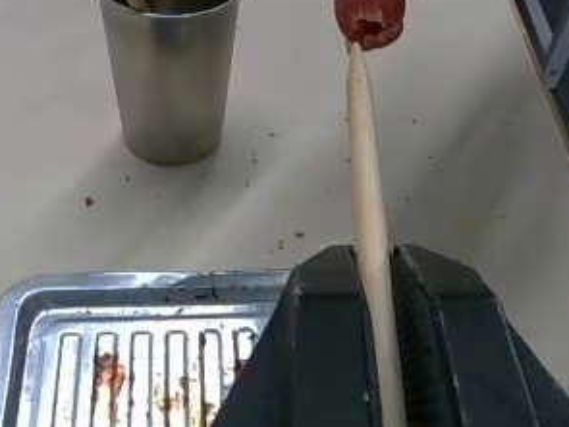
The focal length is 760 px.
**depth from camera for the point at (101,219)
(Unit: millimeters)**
roughly 311 mm

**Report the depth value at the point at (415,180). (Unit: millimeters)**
roughly 337 mm

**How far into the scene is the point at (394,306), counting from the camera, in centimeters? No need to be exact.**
roughly 9 cm

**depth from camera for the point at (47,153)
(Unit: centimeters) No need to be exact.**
roughly 34 cm

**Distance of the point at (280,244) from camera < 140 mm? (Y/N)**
N

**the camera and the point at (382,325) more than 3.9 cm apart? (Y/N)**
Y

